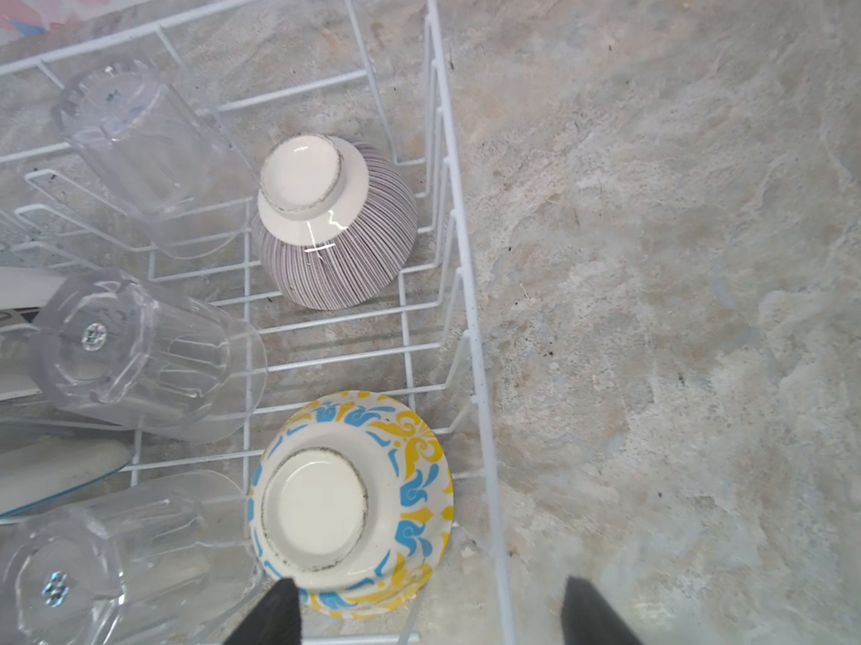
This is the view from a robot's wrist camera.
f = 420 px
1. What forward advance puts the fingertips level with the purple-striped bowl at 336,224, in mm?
~183 mm
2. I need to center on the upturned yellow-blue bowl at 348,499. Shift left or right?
left
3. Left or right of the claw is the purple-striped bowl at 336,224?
left
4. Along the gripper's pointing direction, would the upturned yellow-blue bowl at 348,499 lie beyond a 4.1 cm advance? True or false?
true
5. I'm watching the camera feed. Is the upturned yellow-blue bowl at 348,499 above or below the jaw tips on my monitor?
above
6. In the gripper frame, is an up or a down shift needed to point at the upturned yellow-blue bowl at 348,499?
down
